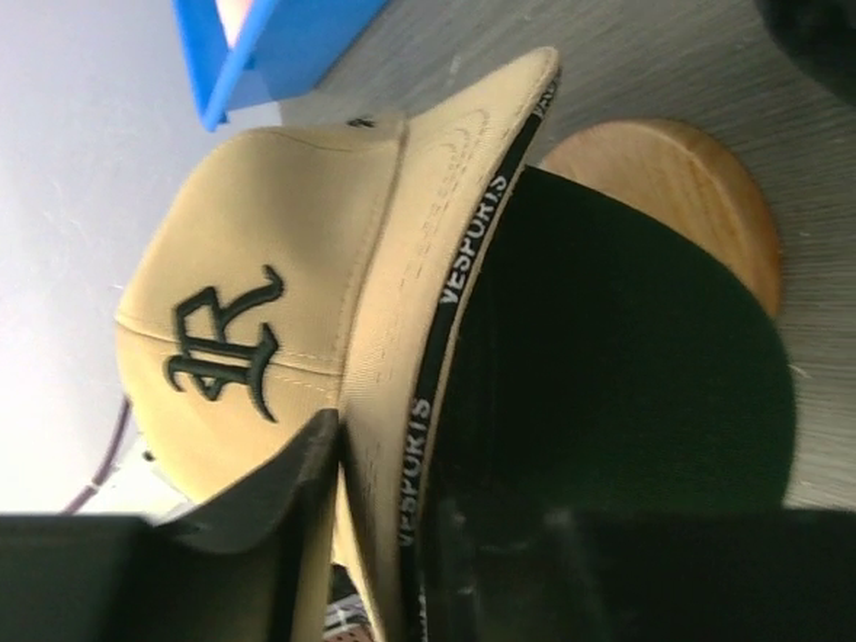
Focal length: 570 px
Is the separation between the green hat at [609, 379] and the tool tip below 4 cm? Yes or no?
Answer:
no
